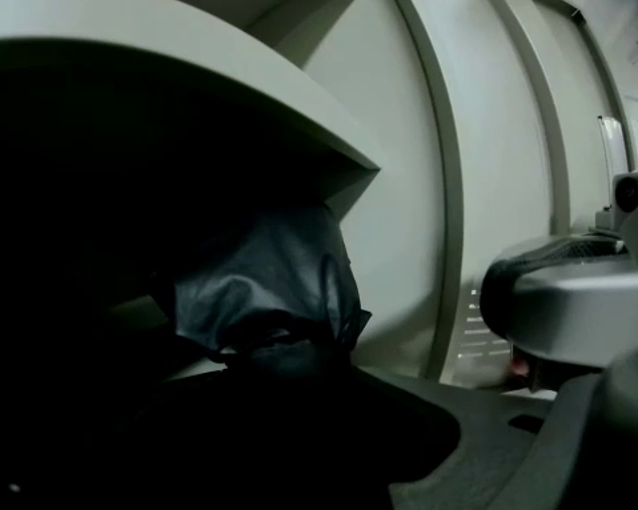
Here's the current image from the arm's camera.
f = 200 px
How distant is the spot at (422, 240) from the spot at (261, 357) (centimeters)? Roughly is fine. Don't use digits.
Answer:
Thirteen centimetres.
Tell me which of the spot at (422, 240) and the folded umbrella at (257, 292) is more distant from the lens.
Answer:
The spot at (422, 240).
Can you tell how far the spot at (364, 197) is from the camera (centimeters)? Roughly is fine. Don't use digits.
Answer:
Sixteen centimetres.
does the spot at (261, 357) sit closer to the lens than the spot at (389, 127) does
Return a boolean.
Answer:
True
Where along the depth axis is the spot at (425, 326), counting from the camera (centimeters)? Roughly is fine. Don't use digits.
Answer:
Fifteen centimetres.
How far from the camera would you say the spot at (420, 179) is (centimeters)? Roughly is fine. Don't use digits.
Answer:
Fourteen centimetres.
